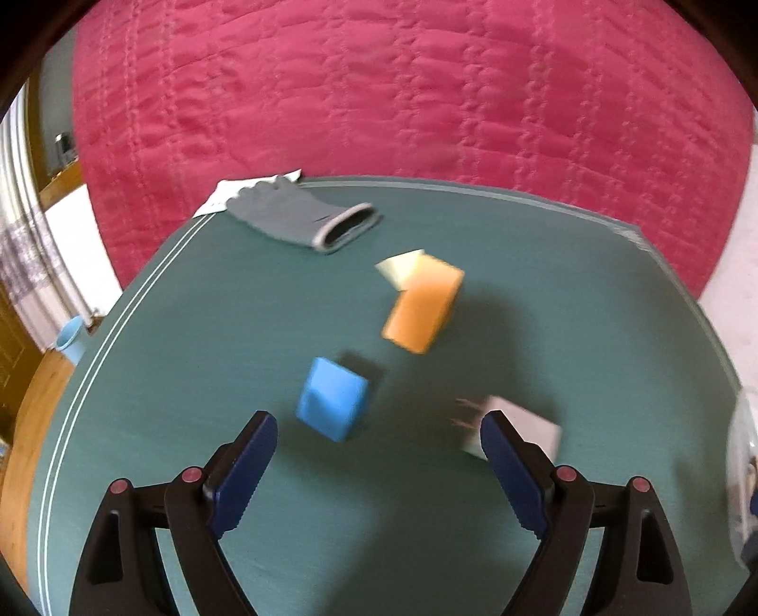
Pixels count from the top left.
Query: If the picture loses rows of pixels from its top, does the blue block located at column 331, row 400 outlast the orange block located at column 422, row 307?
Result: Yes
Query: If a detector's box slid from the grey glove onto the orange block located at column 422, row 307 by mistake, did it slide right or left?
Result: Right
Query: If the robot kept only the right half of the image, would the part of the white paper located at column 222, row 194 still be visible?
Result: No
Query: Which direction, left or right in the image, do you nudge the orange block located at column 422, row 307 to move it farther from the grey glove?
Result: Right
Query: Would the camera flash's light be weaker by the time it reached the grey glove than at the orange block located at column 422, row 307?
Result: Yes
